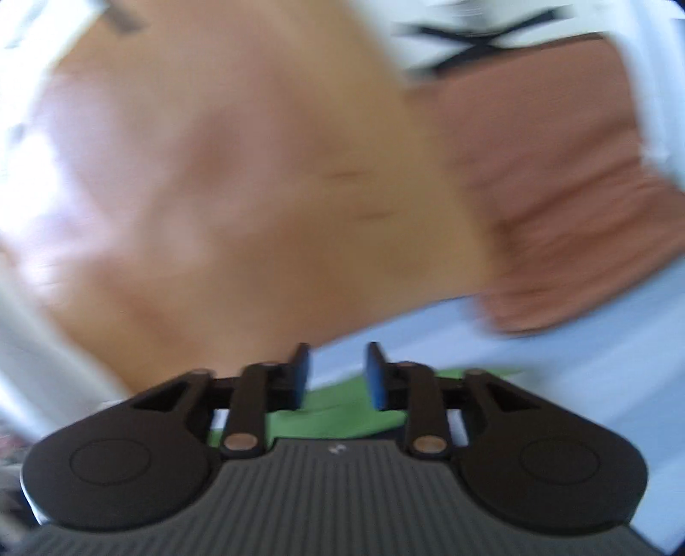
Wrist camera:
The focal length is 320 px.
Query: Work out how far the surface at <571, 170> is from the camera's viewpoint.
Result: roughly 301 mm
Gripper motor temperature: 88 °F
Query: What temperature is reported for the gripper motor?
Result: The gripper motor temperature is 88 °F.
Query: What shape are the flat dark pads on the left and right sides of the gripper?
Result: They are rounded, roughly oval in outline.
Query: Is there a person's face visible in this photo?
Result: No, there isn't.
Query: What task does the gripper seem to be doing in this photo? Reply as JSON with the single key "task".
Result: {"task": "reaching for or handling a green item"}
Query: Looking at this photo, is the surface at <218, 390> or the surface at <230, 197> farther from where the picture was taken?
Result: the surface at <230, 197>
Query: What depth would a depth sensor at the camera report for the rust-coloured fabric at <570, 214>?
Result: roughly 310 mm
